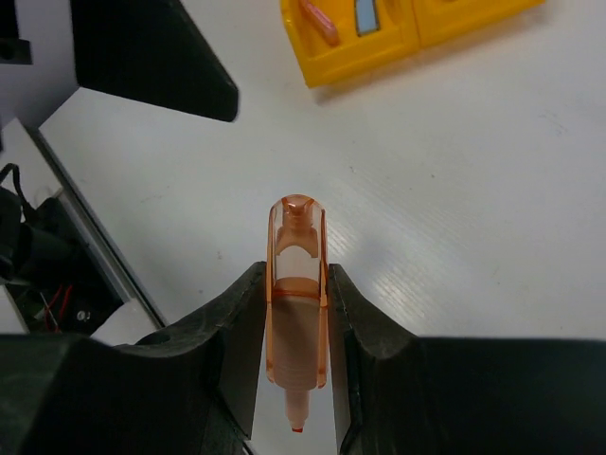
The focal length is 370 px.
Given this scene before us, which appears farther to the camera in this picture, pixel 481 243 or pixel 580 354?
pixel 481 243

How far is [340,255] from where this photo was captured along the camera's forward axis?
1.127 feet

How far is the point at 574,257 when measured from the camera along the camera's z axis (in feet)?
0.94

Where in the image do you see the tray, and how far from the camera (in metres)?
(445, 17), 0.353 metres

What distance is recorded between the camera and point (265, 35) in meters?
0.48

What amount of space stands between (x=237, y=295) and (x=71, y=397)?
0.243ft

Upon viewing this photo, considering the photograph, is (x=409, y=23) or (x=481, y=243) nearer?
(x=481, y=243)

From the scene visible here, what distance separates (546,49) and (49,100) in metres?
0.68

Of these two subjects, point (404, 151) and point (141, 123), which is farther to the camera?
point (141, 123)

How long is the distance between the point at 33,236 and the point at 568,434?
46.3 cm

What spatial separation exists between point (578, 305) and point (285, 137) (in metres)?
0.31

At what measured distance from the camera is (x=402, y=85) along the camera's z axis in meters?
0.39

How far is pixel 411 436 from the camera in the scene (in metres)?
0.04

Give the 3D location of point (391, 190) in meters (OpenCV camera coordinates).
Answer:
(0.075, -0.033, 0.351)

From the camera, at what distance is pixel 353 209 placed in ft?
1.17

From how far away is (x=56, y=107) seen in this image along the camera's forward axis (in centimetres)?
59.2

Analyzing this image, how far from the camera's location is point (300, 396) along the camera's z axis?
6.43 inches

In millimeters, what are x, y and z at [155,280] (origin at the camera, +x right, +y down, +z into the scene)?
(-167, 59, 396)
